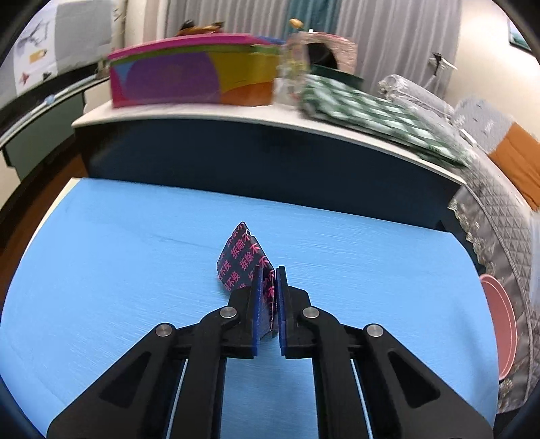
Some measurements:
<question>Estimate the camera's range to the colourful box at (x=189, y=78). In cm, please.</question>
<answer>About 18.2 cm from the camera.</answer>
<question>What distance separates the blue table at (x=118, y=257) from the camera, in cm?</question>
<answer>Depth: 16.7 cm.</answer>
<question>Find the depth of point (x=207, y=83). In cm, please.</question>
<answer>I'd say 18.8 cm.</answer>
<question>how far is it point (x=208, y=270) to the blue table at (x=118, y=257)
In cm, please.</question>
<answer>Estimated: 9.9 cm.</answer>
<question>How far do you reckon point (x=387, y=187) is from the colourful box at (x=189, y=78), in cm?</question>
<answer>Estimated: 26.6 cm.</answer>
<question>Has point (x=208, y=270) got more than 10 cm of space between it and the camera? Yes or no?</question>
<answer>yes</answer>
